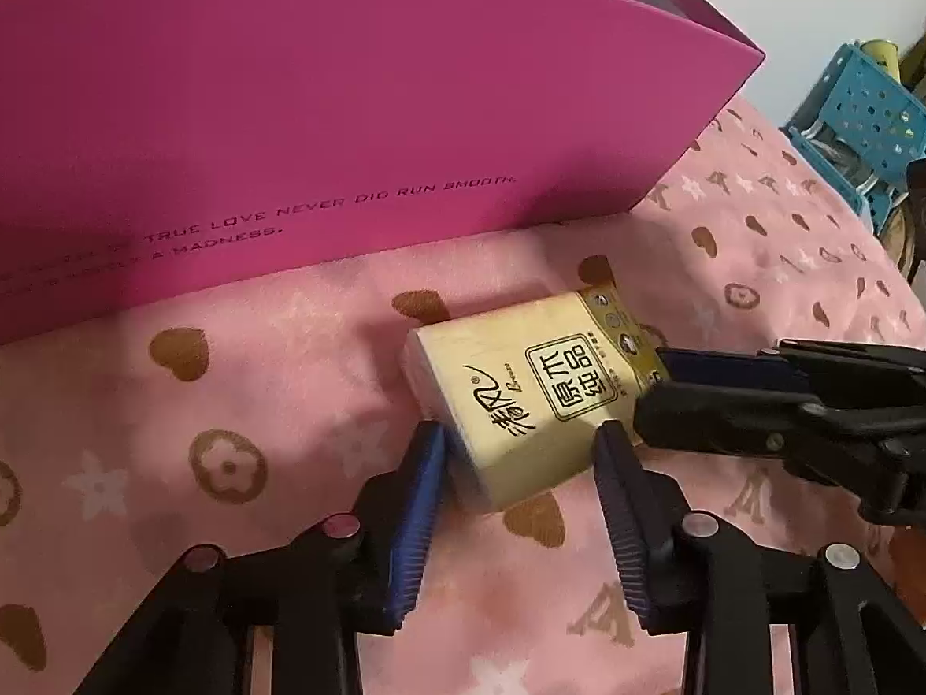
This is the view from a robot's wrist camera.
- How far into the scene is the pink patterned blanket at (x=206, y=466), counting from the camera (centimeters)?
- about 10.3 centimeters
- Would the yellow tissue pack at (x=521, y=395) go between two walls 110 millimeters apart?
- yep
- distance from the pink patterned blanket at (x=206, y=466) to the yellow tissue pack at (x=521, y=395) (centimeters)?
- about 8.7 centimeters
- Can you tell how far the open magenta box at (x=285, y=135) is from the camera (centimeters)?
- about 9.9 centimeters
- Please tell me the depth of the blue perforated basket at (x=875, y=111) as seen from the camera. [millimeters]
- about 641 millimeters
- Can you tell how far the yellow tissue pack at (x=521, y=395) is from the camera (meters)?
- about 0.125 meters
